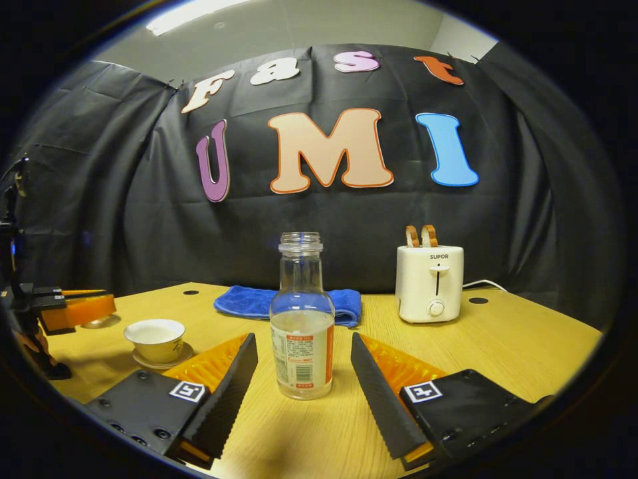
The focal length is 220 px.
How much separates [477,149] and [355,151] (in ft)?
1.350

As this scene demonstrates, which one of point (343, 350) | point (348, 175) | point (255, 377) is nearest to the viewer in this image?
point (255, 377)

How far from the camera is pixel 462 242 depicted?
0.503 metres

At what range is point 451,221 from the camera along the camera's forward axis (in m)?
0.510

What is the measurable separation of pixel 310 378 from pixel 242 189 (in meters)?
0.667

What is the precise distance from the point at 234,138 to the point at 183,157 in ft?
1.015

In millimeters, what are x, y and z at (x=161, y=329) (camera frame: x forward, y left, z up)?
(204, 216, -139)

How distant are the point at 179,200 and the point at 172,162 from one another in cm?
25.1

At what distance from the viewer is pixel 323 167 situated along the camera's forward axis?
0.597m

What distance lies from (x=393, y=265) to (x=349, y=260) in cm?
12.7

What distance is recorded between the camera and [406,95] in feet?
1.749

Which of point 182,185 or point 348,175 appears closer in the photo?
point 348,175

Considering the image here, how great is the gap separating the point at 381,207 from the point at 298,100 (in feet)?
1.819

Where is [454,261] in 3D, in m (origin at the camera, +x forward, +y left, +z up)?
(0.315, -0.239, -0.042)

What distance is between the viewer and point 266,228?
65.7cm

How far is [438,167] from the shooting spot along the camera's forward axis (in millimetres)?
511

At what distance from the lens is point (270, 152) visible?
2.097 ft

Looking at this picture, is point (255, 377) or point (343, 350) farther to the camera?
point (343, 350)

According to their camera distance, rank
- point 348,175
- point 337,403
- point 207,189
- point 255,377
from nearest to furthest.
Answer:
point 337,403 → point 255,377 → point 348,175 → point 207,189

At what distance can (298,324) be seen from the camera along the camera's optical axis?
15.7cm

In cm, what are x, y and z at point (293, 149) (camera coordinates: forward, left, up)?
(61.7, 7.9, 32.8)

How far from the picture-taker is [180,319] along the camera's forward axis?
36.2cm

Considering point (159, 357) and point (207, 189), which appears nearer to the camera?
point (159, 357)
